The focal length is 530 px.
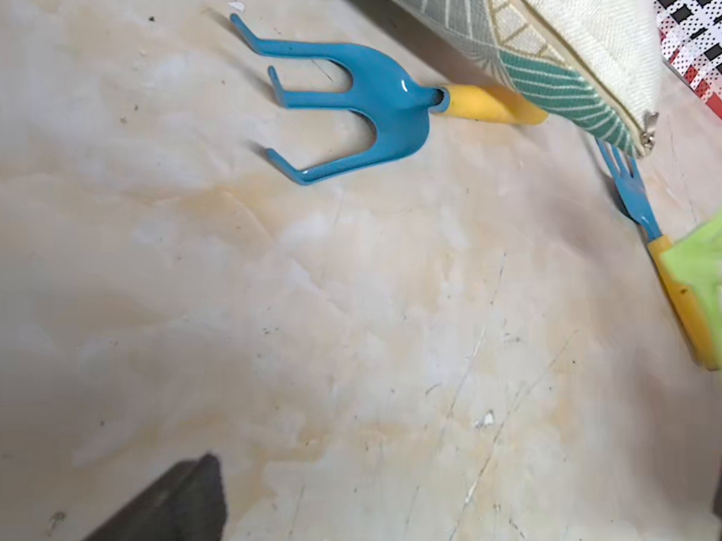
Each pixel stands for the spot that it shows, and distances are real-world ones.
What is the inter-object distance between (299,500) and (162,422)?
0.05m

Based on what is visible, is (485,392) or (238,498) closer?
(238,498)

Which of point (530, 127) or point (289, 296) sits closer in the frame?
point (289, 296)

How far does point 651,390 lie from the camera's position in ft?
1.13

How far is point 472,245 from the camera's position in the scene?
0.29m

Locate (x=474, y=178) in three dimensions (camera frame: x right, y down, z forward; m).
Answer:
(0.069, -0.052, 0.312)

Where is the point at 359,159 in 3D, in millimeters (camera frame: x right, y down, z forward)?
(1, -50, 257)

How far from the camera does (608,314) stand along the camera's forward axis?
0.34 m

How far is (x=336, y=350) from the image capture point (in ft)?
0.77

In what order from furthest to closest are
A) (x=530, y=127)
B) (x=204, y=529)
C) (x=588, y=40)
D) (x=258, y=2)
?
(x=530, y=127), (x=258, y=2), (x=588, y=40), (x=204, y=529)

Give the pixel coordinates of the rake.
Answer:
[705, 250]

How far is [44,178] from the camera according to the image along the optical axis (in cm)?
19.7

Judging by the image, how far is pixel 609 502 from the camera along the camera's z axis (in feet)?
0.96

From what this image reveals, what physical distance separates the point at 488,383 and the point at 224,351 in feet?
0.43

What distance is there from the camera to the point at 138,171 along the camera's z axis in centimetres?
21.3

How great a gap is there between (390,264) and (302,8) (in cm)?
13.8

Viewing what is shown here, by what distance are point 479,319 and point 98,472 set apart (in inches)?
6.68

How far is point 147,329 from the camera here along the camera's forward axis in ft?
0.66
